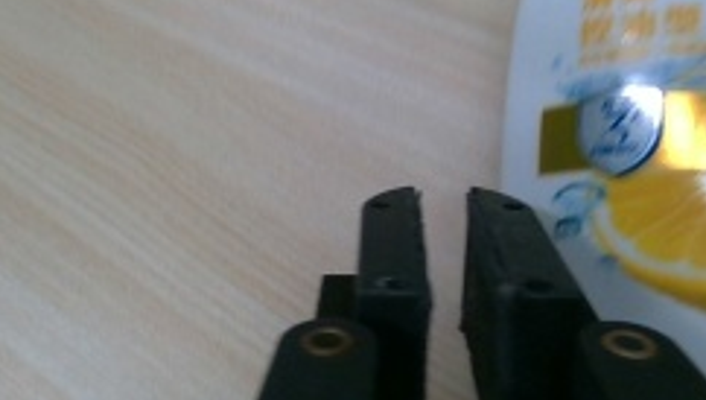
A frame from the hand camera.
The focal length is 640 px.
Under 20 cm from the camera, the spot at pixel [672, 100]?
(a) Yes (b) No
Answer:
(a) Yes
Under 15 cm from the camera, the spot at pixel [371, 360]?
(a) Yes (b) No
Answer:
(a) Yes
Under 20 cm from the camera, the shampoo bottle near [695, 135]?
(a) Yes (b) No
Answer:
(a) Yes
